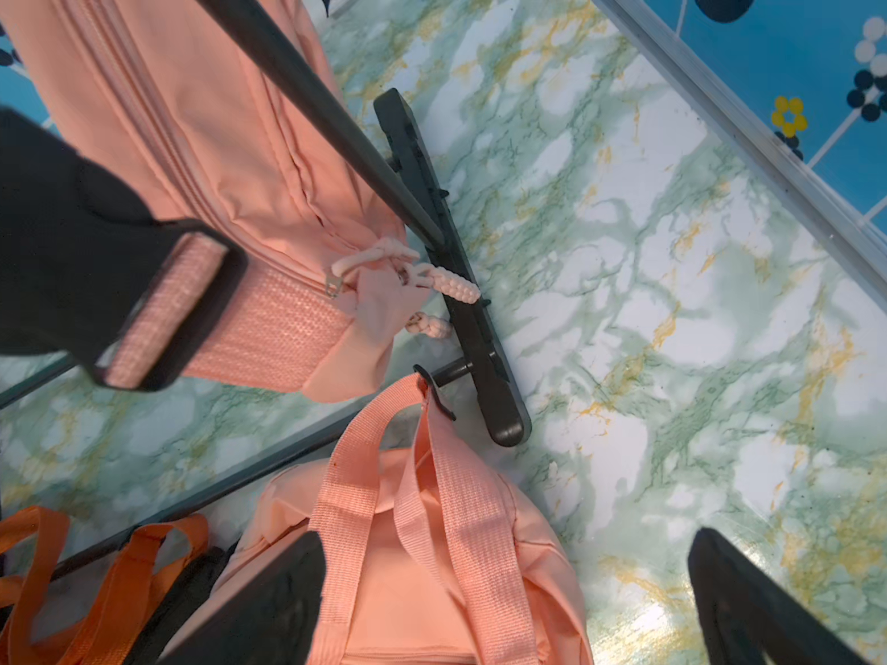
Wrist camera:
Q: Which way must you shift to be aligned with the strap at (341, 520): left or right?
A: left
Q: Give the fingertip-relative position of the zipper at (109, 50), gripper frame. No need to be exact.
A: 15 centimetres left, 11 centimetres up, 11 centimetres forward
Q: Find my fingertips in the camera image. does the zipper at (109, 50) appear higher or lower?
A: higher
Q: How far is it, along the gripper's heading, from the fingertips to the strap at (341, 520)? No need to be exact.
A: 11 centimetres
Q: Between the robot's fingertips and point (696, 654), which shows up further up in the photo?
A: the robot's fingertips
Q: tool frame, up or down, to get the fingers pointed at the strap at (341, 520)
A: down
